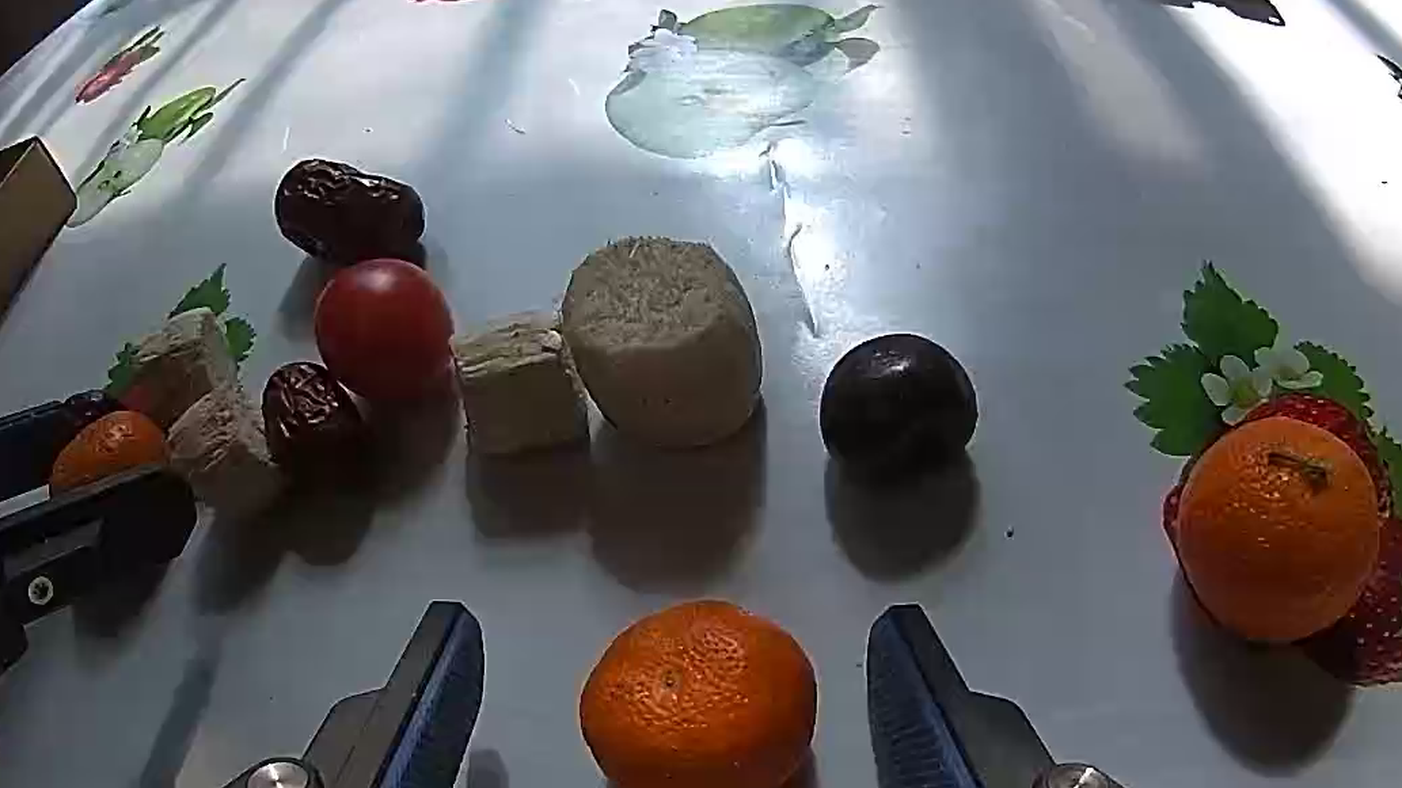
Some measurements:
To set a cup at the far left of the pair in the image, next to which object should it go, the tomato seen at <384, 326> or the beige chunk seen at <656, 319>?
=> the tomato
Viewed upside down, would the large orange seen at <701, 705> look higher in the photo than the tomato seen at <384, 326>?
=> yes
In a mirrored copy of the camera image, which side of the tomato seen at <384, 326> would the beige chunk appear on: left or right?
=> left
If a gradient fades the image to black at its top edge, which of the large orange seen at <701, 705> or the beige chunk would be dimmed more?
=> the beige chunk
